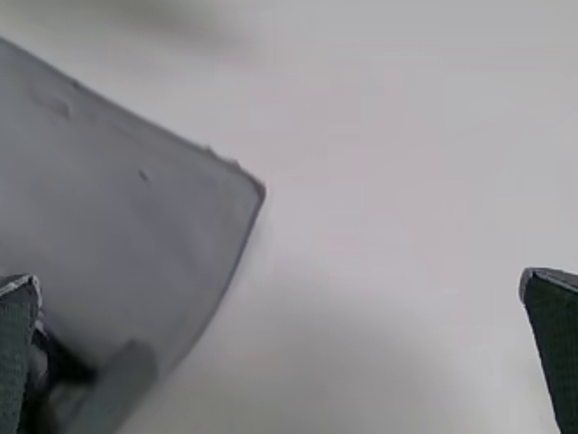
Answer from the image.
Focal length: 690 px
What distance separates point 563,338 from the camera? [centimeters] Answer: 9.4 centimeters
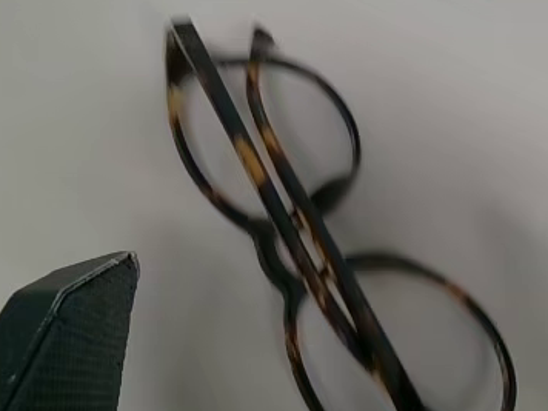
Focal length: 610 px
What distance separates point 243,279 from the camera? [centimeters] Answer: 14.0 centimeters
